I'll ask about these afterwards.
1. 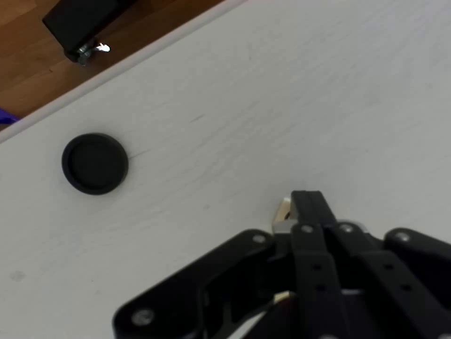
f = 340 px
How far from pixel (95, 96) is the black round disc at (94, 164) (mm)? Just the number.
33
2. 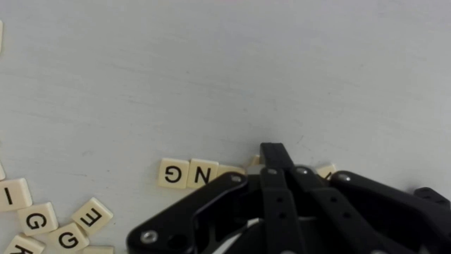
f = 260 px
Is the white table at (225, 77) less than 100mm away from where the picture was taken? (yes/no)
No
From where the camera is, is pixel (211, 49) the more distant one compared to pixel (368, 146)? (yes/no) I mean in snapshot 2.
No
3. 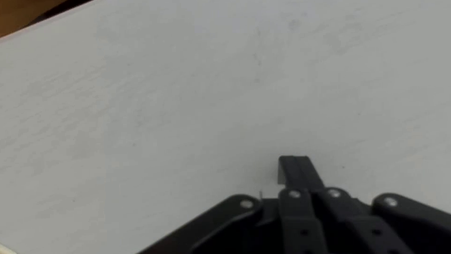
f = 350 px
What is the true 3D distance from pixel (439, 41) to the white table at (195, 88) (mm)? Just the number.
125
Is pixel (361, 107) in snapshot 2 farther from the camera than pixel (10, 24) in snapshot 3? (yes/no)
No
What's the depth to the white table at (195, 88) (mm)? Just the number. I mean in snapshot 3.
179
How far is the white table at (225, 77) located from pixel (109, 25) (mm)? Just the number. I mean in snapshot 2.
74
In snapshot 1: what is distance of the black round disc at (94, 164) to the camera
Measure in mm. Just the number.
177
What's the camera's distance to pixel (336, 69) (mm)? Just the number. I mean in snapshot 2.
171
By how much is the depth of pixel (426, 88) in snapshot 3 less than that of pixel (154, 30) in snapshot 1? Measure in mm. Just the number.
633
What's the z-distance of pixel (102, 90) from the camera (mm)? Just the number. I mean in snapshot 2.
156
